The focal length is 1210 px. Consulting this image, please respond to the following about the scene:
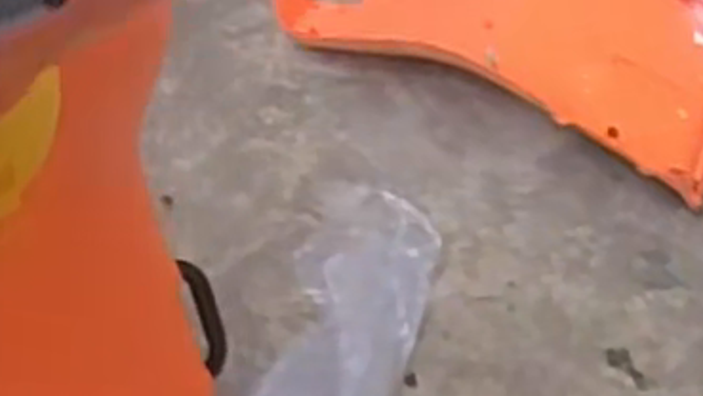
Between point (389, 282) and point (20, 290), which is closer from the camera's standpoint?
point (20, 290)

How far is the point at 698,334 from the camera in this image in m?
1.279

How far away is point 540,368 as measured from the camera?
4.197 ft

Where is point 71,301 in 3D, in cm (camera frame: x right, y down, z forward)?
(-18.7, 7.0, 82.8)

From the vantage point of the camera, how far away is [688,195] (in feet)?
4.336

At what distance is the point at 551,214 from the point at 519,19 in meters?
0.216

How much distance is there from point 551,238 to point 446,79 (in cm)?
21.4

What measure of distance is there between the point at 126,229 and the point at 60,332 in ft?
0.289

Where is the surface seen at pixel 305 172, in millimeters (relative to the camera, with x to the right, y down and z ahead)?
(-50, -28, 1348)

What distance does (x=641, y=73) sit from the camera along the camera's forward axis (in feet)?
4.349

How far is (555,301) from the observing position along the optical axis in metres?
1.306

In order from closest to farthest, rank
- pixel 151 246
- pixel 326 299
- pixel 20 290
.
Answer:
pixel 20 290
pixel 151 246
pixel 326 299

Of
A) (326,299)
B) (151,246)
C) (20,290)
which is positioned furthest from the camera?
(326,299)

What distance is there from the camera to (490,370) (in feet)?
4.198

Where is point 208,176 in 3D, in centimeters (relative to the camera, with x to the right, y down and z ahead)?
(-15.7, -2.4, 135.5)

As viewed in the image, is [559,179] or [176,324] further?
[559,179]

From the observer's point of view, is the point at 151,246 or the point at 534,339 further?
the point at 534,339

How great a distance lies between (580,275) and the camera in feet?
4.294

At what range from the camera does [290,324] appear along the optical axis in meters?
1.302

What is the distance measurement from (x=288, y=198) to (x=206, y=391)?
15.40 inches

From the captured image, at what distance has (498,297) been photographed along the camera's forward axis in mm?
1311

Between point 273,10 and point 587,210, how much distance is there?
416mm

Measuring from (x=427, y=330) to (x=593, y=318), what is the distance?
0.589ft
